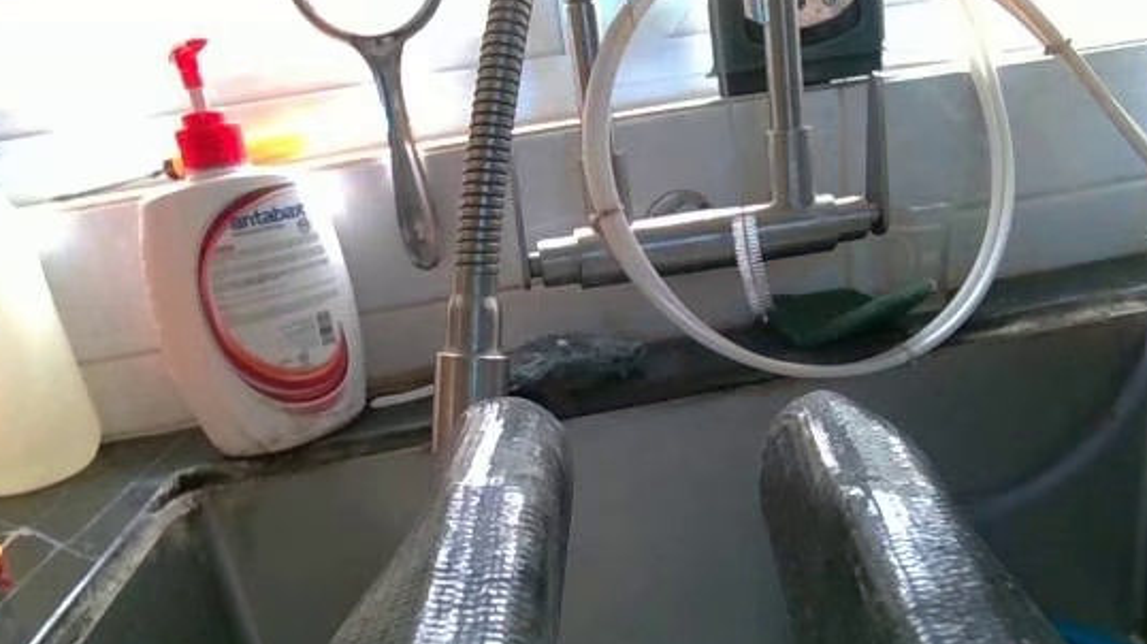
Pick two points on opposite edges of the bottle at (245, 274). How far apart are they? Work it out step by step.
Real size ≈ 19.5 cm
Endpoints: (189, 40), (287, 449)
Apparent size = √((287 - 189)² + (449 - 40)²) = 421 px
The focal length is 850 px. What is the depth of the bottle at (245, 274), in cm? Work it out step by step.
Distance from the camera = focal length × real size / apparent size = 850 × 19.5 / 421 = 39.4 cm
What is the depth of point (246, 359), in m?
0.403
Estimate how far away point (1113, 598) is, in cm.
52.1
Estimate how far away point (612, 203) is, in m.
0.408
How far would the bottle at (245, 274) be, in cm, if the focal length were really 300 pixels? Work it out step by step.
Distance from the camera = focal length × real size / apparent size = 300 × 19.5 / 421 = 13.9 cm
